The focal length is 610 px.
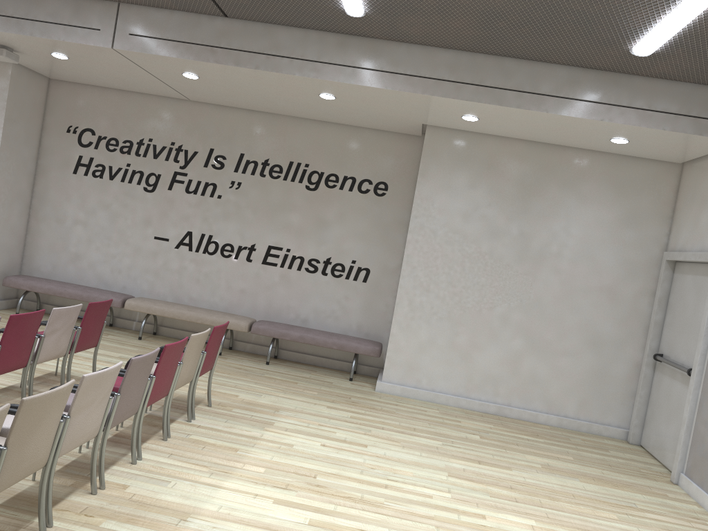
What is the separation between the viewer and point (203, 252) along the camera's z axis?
9095 mm

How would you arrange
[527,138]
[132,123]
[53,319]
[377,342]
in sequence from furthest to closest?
[132,123] → [377,342] → [527,138] → [53,319]

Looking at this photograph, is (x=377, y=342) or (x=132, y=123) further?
(x=132, y=123)

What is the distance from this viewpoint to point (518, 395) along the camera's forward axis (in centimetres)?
785

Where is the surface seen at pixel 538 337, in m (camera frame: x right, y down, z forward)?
(2.35, 0.91, 7.81)

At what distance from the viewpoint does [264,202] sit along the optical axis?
29.5 feet

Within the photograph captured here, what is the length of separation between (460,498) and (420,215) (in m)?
3.92

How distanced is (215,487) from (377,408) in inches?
121

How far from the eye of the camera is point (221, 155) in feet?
29.6

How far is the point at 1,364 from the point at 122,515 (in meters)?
1.83

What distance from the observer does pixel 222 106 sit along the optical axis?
901 centimetres

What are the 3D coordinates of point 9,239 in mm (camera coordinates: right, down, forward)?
(-5061, -389, 9004)

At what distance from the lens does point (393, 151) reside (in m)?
8.78

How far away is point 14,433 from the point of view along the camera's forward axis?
2.94m

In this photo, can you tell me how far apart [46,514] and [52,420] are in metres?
0.66

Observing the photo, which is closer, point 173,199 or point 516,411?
point 516,411

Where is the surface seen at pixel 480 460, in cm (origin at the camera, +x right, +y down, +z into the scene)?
(122, 188, 593)

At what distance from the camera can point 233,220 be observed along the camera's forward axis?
9037 millimetres

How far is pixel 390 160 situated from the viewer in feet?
28.8

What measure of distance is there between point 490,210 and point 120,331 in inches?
217

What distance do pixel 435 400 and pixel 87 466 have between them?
15.2ft

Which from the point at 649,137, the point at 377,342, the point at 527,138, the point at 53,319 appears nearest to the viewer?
the point at 53,319

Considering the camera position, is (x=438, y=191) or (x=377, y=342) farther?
(x=377, y=342)
